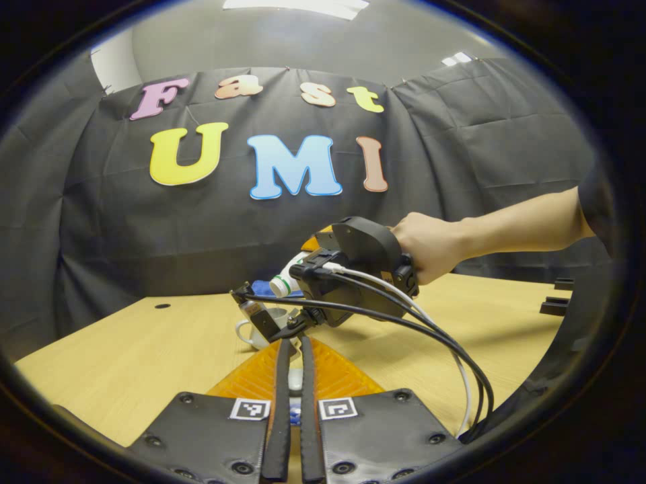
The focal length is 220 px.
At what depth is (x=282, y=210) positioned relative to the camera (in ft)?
2.684

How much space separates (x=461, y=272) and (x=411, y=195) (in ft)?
1.638

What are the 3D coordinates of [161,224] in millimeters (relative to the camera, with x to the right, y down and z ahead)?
(-611, -84, 649)

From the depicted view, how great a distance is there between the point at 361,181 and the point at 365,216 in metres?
0.187

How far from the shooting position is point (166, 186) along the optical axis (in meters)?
0.658

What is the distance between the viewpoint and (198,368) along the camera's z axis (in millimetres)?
238

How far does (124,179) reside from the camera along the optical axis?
1.899 ft

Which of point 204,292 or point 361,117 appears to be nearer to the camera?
point 204,292

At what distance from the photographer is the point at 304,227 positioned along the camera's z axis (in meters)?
0.844

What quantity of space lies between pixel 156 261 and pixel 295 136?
0.842 meters

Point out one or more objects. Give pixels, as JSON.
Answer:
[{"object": "teapot", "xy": [247, 338]}]

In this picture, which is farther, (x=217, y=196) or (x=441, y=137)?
(x=441, y=137)

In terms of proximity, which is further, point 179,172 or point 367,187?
point 367,187

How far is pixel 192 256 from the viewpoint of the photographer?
0.693 meters

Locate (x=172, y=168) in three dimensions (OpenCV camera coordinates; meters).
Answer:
(-0.593, -0.352, 0.666)

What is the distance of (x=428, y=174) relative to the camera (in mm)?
1013

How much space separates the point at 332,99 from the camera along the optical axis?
3.097 feet

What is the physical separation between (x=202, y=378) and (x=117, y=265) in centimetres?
76.0
